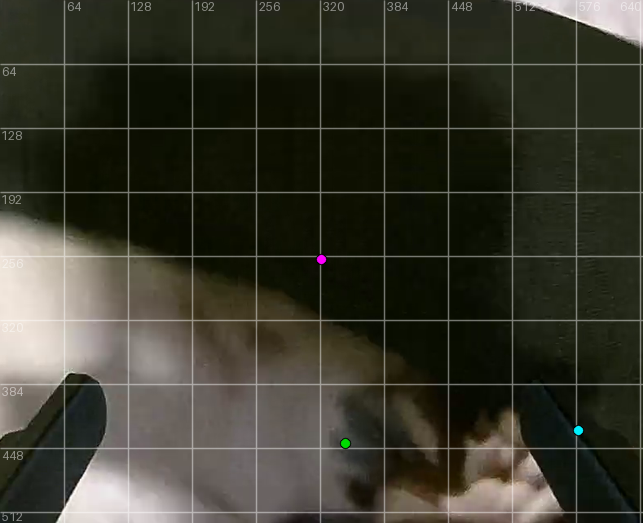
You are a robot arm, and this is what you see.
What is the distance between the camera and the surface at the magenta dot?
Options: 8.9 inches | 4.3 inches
4.3 inches
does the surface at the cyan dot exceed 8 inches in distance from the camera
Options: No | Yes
No
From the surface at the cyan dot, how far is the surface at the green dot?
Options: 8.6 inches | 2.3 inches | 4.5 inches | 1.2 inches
2.3 inches
